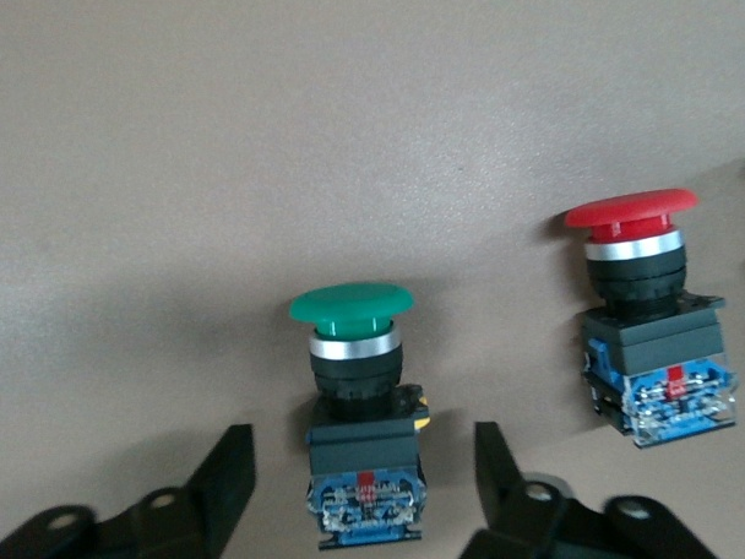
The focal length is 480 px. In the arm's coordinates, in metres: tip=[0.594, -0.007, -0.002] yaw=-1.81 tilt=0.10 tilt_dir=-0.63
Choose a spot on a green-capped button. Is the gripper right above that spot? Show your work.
Green-capped button: pixel (357, 376)
Where the gripper would land: (363, 439)
Gap right in the image: about -0.002 m
Gap up in the image: about 0.027 m
Image right, in the arm's axes = (cos(yaw), sin(yaw)) = (cos(-1.81), sin(-1.81)) = (-0.237, -0.972)
Image up, in the arm's axes = (-sin(yaw), cos(yaw)) = (0.972, -0.237)
Move = gap right * image right + gap up * image up = -0.002 * (-0.237, -0.972) + 0.027 * (0.972, -0.237) = (0.027, -0.004) m
New position = tip + move = (0.594, -0.007) + (0.027, -0.004) = (0.621, -0.011) m
Distance to move = sqrt(0.027^2 + (-0.004)^2) = 0.027 m
Lined up (within 0.02 m)? 0.027 >= 0.02, so no
